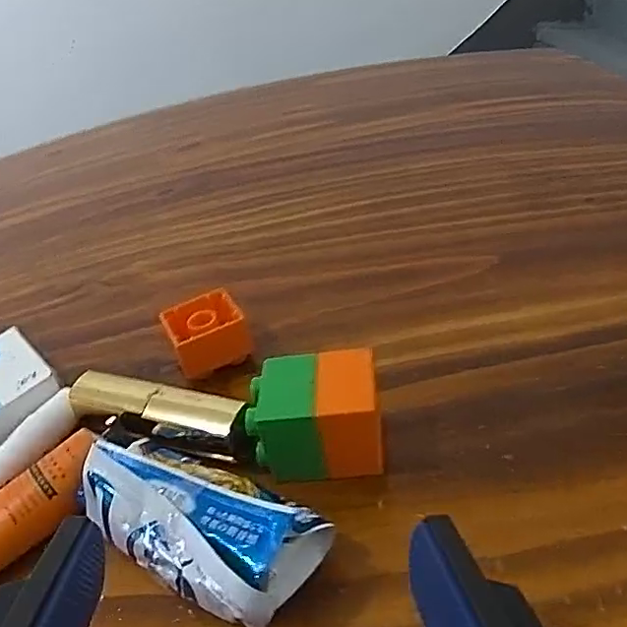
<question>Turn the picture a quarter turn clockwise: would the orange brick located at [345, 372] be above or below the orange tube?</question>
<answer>below</answer>
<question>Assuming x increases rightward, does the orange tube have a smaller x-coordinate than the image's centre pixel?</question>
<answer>yes</answer>
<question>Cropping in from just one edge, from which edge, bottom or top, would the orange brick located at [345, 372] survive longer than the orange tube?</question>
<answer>bottom</answer>
